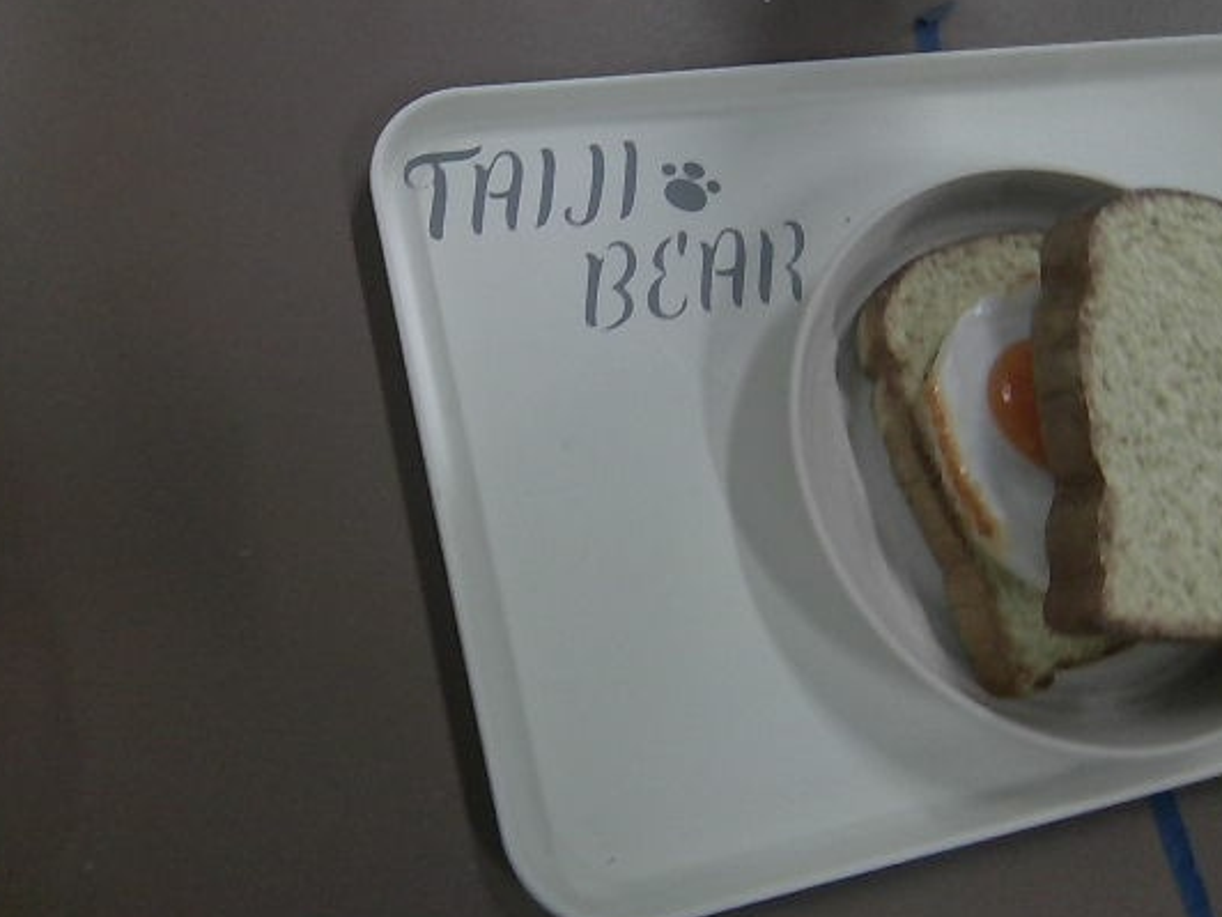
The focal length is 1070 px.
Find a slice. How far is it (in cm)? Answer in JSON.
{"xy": [1165, 288], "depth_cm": 31.6}
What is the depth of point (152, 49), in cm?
34.2
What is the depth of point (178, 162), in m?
0.334
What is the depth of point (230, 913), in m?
0.284
